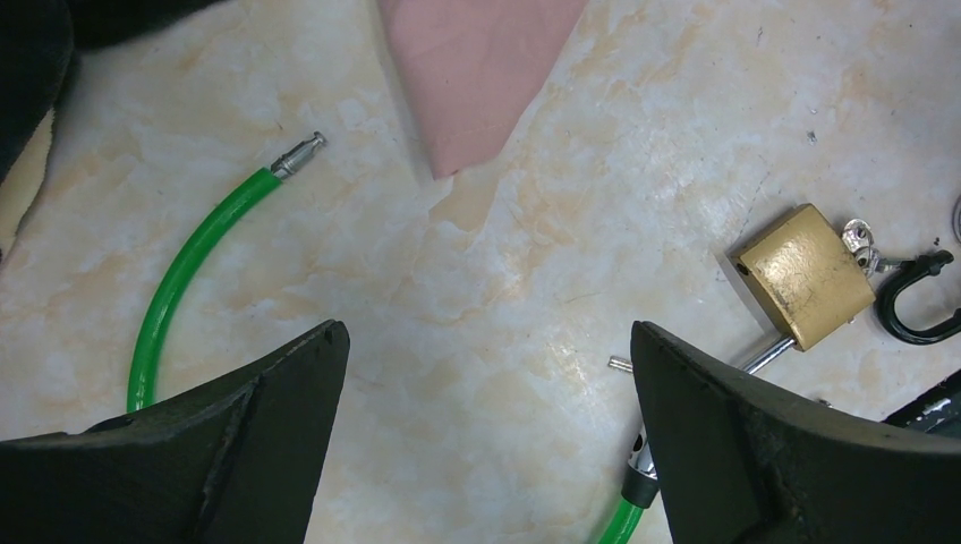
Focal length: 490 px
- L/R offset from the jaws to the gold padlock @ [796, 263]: Right by 16.5 centimetres.
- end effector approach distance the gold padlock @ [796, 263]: 9.1 centimetres.
